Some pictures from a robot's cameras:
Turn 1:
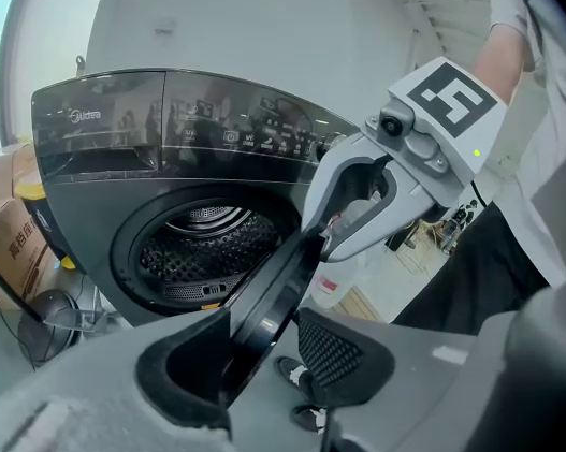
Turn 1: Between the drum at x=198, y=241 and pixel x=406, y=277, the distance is 227 centimetres.
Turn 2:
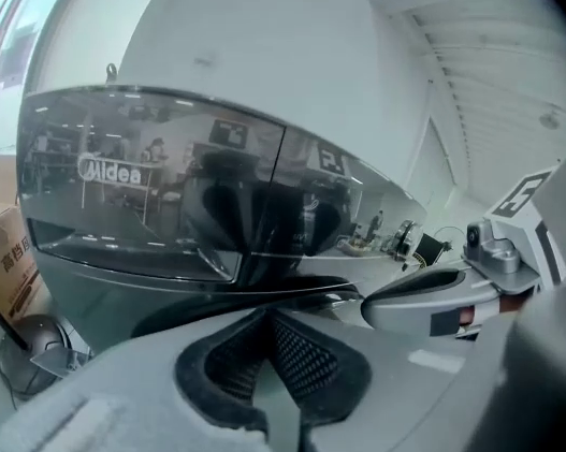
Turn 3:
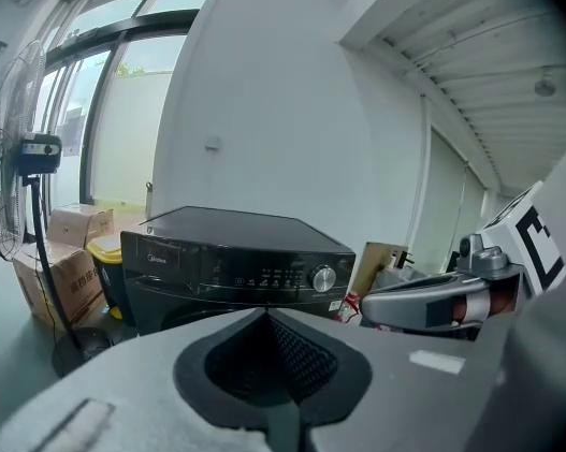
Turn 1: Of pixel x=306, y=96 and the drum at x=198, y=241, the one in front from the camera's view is pixel x=306, y=96.
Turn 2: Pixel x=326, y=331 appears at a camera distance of 7 centimetres.
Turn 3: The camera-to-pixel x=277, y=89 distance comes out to 93 centimetres.
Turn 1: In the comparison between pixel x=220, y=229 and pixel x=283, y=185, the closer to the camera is pixel x=283, y=185.
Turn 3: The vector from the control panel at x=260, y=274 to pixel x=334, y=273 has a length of 18 centimetres.
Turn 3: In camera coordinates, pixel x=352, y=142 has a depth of 115 centimetres.
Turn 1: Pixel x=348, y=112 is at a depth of 26 centimetres.
